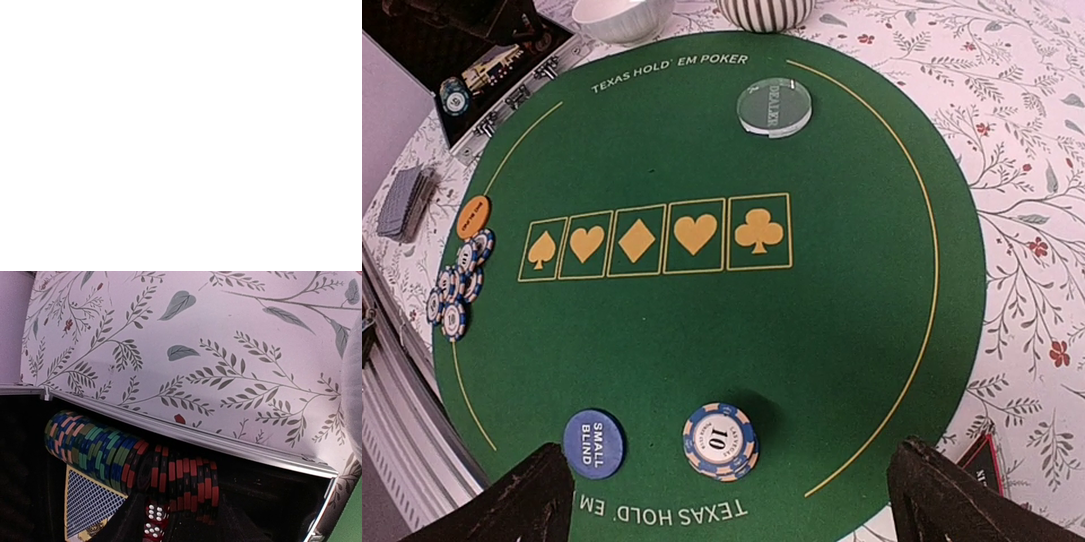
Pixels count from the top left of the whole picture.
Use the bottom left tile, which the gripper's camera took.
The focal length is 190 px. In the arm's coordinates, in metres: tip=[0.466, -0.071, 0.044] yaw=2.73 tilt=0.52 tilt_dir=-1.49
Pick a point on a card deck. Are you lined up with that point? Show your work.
Card deck: pixel (84, 502)
Where the gripper would land: (180, 501)
Gap right in the image ~ -0.082 m
Gap up in the image ~ -0.026 m
Image right, in the arm's axes = (cos(yaw), sin(yaw)) = (cos(2.73), sin(2.73)) = (-0.916, 0.400)
Image up, in the arm's axes = (-sin(yaw), cos(yaw)) = (-0.400, -0.916)
Move = gap right * image right + gap up * image up = -0.082 * (-0.916, 0.400) + (-0.026) * (-0.400, -0.916) = (0.086, -0.009) m
Goal = tip + move = (0.466, -0.071) + (0.086, -0.009) = (0.552, -0.080) m
Distance to move = sqrt(0.086**2 + (-0.009)**2) = 0.086 m
Lined up (within 0.02 m)? 0.086 >= 0.02, so no
